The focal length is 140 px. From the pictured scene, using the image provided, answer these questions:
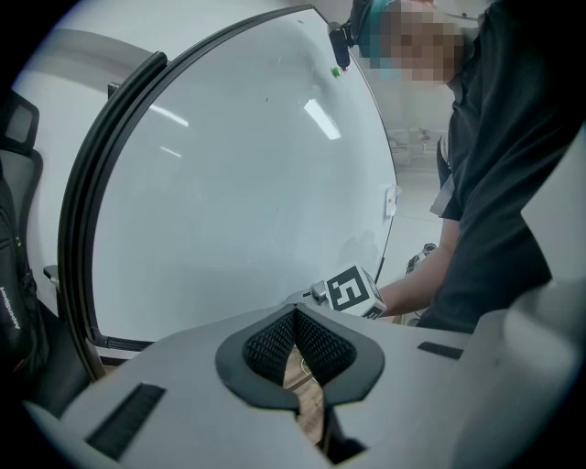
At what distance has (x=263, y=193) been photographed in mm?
181

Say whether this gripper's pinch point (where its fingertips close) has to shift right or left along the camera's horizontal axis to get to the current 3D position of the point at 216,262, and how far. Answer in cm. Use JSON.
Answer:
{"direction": "left", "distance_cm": 10.3}

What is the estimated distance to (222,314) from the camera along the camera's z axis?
17.1 centimetres

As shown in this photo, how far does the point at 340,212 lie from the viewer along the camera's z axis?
0.33 m

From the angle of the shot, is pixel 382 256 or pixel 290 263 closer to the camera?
pixel 290 263

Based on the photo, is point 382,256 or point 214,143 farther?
point 382,256

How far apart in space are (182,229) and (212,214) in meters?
0.04

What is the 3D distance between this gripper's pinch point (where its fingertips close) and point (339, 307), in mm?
83

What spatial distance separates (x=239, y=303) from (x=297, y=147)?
261 mm

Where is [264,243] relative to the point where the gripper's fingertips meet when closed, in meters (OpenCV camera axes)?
(-0.052, -0.042, 0.088)

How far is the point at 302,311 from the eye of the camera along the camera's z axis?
0.309ft

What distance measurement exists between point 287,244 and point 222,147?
0.544 feet

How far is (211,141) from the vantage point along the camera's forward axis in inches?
4.79

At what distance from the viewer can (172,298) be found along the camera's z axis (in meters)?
0.12

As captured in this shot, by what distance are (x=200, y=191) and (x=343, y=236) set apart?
34.4 cm

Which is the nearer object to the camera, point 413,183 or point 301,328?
point 301,328

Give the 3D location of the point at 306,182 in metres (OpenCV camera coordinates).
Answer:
(0.021, -0.092, 0.232)

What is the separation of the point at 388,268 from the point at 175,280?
2534mm

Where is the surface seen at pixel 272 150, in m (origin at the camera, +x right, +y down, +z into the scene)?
(-0.030, -0.119, 0.175)

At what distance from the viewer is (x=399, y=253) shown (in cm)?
191.9

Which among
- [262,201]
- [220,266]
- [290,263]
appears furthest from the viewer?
[290,263]

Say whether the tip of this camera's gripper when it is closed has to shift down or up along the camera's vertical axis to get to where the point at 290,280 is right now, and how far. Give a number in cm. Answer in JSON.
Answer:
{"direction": "down", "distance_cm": 3.3}

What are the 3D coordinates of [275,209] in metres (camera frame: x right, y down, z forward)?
(-0.028, -0.039, 0.200)

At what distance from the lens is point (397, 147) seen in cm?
171.2

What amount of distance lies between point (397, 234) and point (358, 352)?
260.9cm

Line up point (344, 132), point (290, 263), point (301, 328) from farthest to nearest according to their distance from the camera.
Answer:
point (344, 132)
point (290, 263)
point (301, 328)

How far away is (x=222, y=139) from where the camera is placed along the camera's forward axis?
0.13 meters
